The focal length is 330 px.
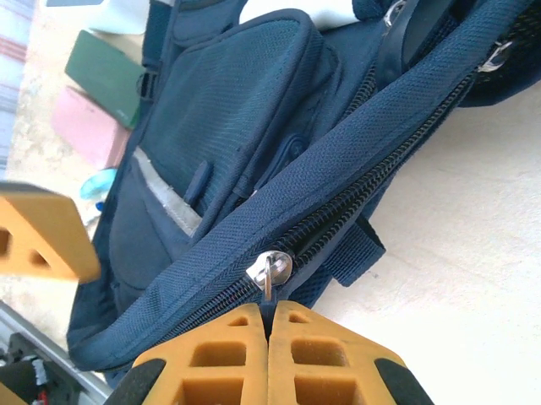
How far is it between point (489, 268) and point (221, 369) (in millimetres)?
212

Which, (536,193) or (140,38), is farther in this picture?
(140,38)

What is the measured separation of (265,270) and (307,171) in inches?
1.16

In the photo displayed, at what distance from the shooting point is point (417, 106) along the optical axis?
0.092 meters

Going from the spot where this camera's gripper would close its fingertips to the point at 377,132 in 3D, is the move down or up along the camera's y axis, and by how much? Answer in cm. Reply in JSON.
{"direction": "up", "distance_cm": 5.3}

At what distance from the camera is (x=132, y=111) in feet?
1.264

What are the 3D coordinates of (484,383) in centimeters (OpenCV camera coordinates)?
(13.5, 11.4, 20.6)

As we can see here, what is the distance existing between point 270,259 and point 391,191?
18.0cm

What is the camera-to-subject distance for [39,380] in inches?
17.99

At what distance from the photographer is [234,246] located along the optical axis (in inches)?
3.70

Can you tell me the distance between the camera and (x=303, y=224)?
96mm

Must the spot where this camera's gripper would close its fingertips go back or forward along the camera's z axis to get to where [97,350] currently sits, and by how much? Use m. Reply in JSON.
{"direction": "forward", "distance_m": 0.028}

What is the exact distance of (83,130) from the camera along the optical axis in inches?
17.31

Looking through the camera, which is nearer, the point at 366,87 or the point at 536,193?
the point at 366,87

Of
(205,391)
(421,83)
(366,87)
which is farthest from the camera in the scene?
(366,87)

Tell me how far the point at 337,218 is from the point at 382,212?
6.47 inches

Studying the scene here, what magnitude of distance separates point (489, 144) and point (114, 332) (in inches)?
9.37

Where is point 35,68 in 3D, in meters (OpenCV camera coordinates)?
(-0.422, -0.239, 0.599)

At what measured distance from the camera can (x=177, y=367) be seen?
0.061 metres

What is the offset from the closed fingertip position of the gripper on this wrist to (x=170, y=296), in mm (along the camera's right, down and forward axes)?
(-31, -4, 8)

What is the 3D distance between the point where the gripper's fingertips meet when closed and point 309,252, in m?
0.022

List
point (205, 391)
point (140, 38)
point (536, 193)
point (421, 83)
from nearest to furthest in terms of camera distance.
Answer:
point (205, 391), point (421, 83), point (536, 193), point (140, 38)

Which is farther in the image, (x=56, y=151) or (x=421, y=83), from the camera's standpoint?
(x=56, y=151)

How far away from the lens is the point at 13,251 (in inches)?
4.72

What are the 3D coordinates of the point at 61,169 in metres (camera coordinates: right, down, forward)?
(-0.324, -0.049, 0.517)

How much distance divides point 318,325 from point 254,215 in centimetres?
3.4

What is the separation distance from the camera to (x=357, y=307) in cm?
25.3
